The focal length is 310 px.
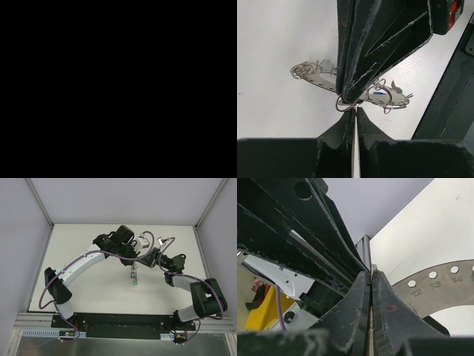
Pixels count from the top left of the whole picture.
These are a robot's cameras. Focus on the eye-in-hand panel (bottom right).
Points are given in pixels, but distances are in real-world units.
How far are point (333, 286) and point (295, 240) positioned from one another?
3.2 cm

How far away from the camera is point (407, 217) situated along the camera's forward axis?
73.1 cm

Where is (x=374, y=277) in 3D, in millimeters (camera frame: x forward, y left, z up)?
(133, -8, -5)

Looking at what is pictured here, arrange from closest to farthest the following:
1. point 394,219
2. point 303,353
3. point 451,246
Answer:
point 303,353 → point 451,246 → point 394,219

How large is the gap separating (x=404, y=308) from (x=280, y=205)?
0.239 feet

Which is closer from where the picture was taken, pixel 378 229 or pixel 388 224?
pixel 388 224

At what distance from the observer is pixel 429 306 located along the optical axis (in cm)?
17.1

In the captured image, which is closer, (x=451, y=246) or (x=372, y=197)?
(x=451, y=246)

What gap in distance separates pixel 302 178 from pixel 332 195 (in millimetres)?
696

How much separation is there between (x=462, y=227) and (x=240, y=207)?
47.2 centimetres

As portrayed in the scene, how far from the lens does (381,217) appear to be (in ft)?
2.797

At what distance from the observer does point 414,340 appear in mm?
34

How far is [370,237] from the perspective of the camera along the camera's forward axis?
0.895 metres

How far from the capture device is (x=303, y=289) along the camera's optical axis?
0.605m

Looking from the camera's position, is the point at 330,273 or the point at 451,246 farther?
the point at 451,246

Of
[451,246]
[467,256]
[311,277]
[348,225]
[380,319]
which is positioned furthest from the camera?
[348,225]

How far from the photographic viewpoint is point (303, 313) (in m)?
0.920

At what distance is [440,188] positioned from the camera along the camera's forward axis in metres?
0.683

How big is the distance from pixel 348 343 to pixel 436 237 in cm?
54.7

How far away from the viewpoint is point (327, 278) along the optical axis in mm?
155

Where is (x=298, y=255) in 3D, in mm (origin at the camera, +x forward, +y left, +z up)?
(146, 27, 6)

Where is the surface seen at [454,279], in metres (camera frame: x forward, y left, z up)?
(0.168, -0.055, -0.007)

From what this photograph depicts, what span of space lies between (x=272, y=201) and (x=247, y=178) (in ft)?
0.046
